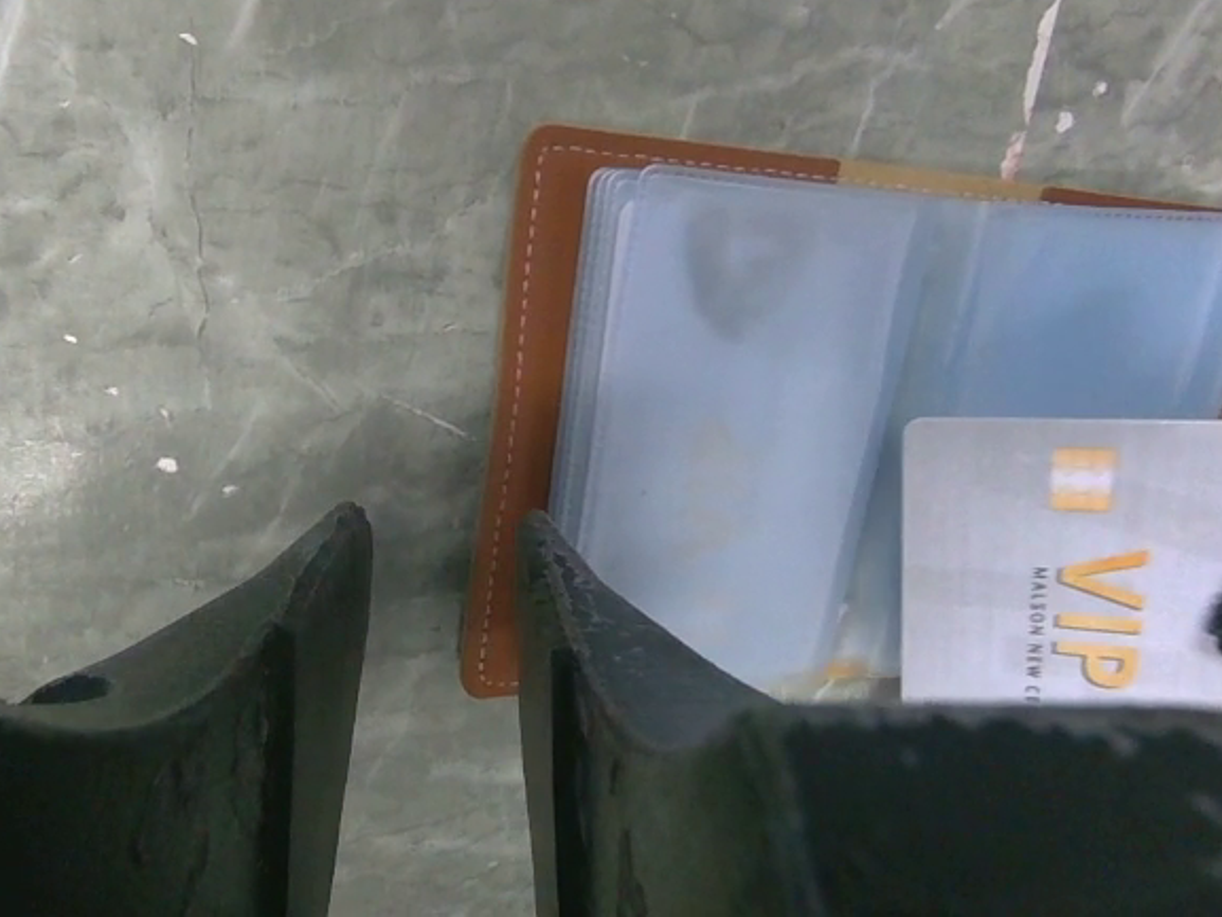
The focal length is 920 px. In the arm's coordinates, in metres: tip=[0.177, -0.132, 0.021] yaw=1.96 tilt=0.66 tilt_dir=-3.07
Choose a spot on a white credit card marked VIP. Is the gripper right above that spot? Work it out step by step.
White credit card marked VIP: pixel (1089, 524)
Where the gripper would land: (422, 486)
Offset right in the picture ≈ 0.105 m
Offset up in the picture ≈ 0.000 m
Picture right, in the arm's axes = (cos(yaw), sin(yaw)) = (cos(1.96), sin(1.96)) = (-0.379, 0.925)
Picture up, in the arm's axes = (-sin(yaw), cos(yaw)) = (-0.925, -0.379)
Move = offset right * picture right + offset up * picture up = 0.105 * (-0.379, 0.925) + 0.000 * (-0.925, -0.379) = (-0.040, 0.097) m
Target = tip + move = (0.177, -0.132) + (-0.040, 0.097) = (0.137, -0.035) m
Distance to move = sqrt((-0.040)^2 + 0.097^2) = 0.105 m
Lined up (within 0.02 m)? 0.105 >= 0.02, so no
